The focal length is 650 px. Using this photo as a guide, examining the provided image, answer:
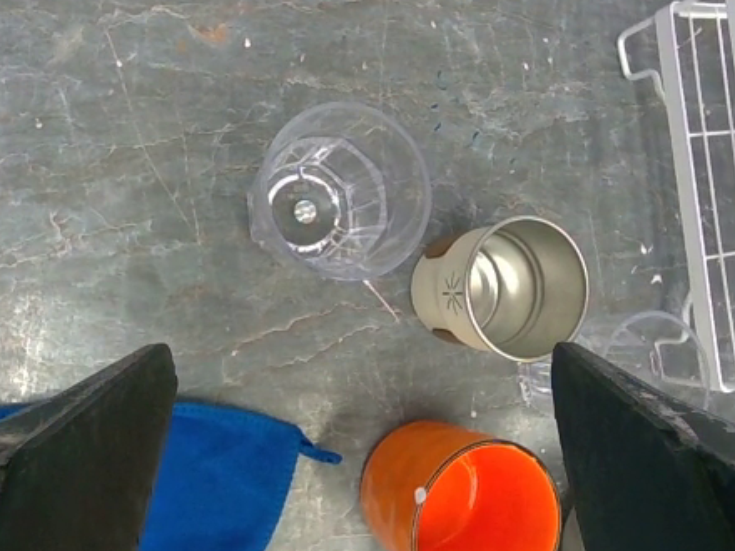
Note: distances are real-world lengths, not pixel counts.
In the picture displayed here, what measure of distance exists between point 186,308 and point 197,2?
17.4cm

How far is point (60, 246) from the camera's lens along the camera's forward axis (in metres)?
0.340

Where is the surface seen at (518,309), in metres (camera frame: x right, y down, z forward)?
(0.093, 0.021, 0.401)

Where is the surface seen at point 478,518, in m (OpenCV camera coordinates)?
(0.068, 0.149, 0.399)

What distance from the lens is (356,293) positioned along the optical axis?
0.397 m

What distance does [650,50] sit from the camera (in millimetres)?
474

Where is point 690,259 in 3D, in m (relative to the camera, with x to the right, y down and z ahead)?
(0.227, -0.011, 0.455)

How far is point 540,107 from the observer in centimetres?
44.8

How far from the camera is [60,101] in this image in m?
0.342

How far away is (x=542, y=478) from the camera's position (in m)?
0.341

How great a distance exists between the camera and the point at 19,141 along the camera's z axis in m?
0.334

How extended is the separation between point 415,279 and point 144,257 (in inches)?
6.23

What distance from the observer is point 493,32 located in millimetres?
436

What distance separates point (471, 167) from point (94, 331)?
250 mm

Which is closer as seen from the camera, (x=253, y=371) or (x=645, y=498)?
(x=645, y=498)

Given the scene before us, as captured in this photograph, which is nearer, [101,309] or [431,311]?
[101,309]

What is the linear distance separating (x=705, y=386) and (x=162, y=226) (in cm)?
40.8

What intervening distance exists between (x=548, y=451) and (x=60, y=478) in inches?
15.69

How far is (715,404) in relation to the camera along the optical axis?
1.636 ft

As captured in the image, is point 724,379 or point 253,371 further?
point 724,379

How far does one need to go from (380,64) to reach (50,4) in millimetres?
188

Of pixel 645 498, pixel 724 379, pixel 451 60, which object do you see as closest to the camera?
pixel 645 498

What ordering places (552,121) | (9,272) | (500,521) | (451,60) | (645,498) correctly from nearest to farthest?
(645,498) → (9,272) → (500,521) → (451,60) → (552,121)
